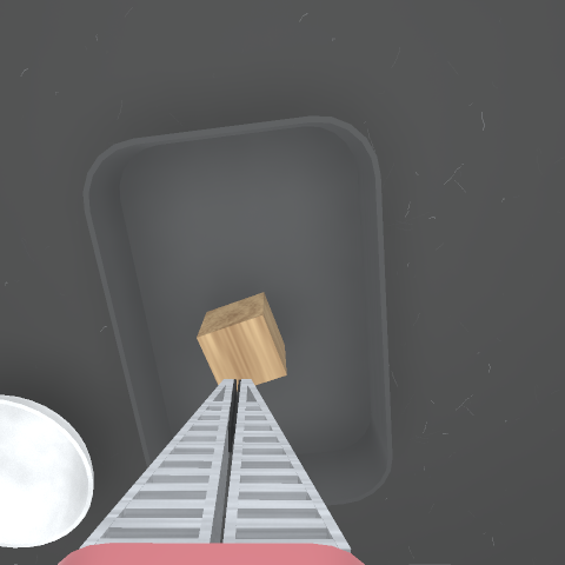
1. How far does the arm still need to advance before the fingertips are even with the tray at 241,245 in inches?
4.4 inches
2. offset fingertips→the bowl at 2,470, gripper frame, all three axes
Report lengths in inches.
left by 7.1 inches, then down by 5.3 inches, then forward by 4.2 inches
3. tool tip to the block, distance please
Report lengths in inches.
2.8 inches
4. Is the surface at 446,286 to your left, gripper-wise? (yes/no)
no
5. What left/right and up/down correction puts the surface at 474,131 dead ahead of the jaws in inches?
right by 5.1 inches, then up by 3.8 inches
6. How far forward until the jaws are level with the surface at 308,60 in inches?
4.6 inches
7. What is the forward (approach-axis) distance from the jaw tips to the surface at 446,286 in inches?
4.4 inches
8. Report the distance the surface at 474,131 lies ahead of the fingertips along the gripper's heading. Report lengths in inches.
4.5 inches
